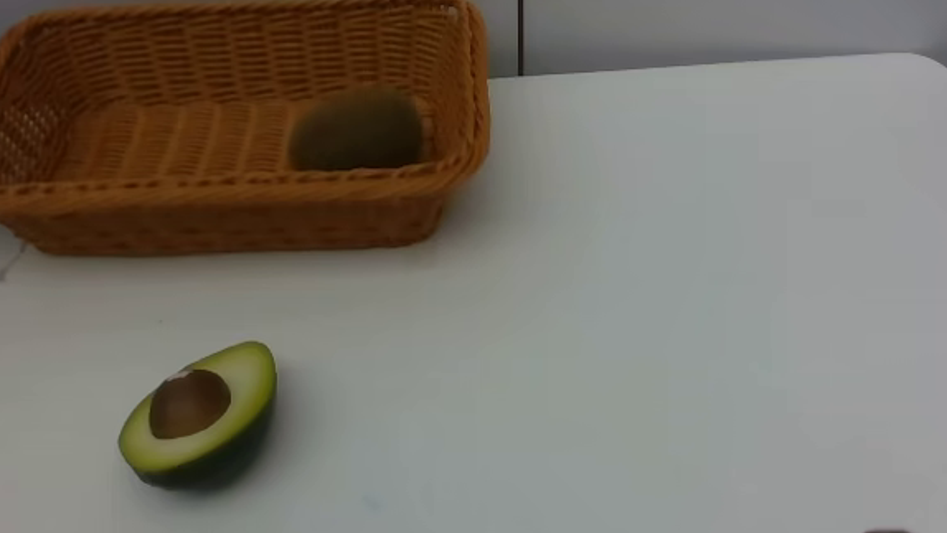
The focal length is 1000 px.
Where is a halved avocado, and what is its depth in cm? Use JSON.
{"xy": [197, 415], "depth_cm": 43.7}
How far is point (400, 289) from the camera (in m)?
0.537
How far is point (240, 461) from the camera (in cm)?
46.5
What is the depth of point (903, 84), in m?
0.635
